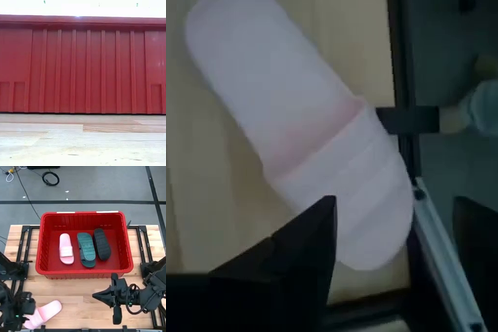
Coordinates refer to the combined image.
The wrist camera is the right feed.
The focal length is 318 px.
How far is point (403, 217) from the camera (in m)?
0.278
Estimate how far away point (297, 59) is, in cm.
25.6
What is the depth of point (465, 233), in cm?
9.4
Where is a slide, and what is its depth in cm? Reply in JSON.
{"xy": [297, 138], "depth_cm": 25.2}
